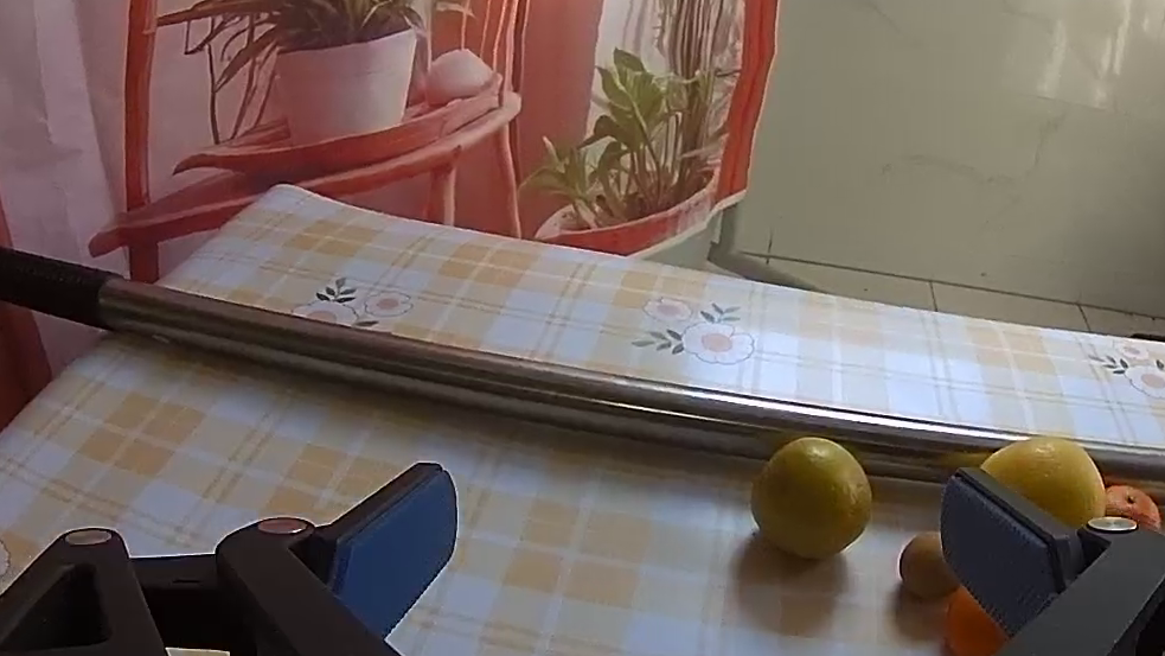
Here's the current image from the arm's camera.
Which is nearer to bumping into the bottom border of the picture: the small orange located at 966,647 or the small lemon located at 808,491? the small orange
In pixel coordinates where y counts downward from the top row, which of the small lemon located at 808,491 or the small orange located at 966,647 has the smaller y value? the small lemon
